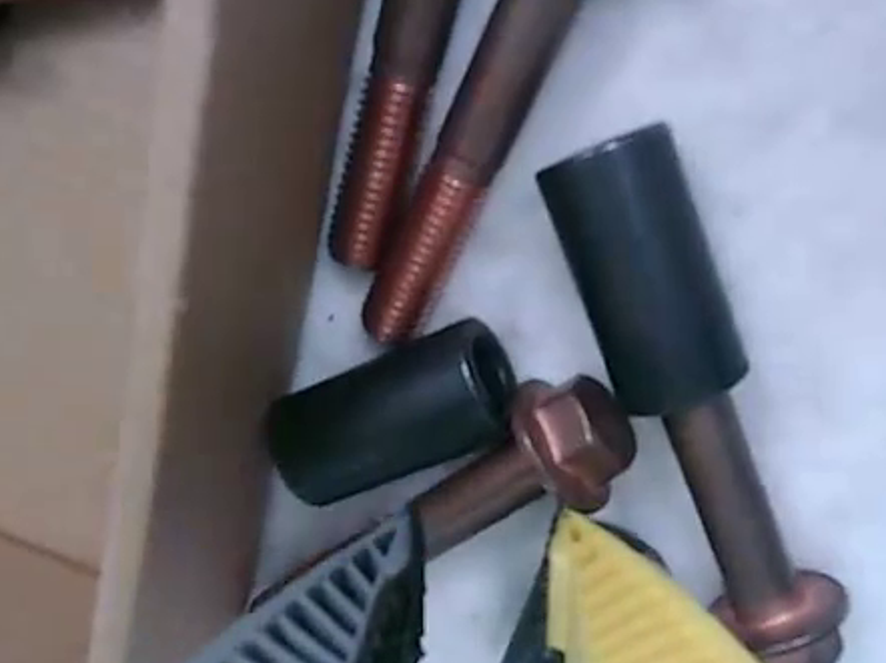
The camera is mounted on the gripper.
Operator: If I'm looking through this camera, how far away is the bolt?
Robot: 0.128m.
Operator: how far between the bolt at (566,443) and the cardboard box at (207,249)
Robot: 0.055m.
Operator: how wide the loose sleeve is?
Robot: 0.019m.
